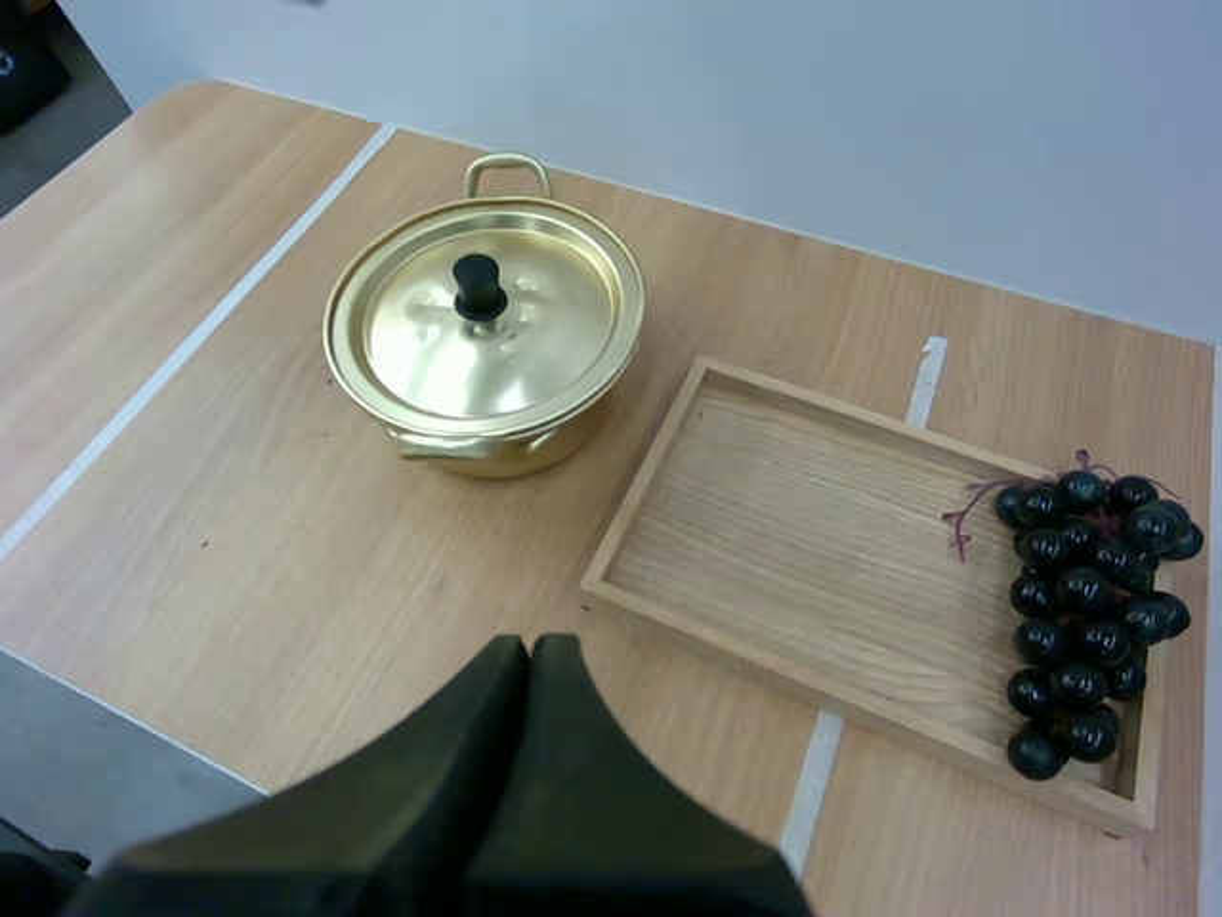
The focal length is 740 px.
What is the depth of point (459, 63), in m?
0.525
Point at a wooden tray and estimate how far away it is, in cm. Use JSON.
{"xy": [778, 535], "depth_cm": 39.0}
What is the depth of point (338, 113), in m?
0.613
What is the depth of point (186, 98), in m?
0.633
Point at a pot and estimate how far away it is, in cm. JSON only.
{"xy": [482, 329], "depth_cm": 38.1}
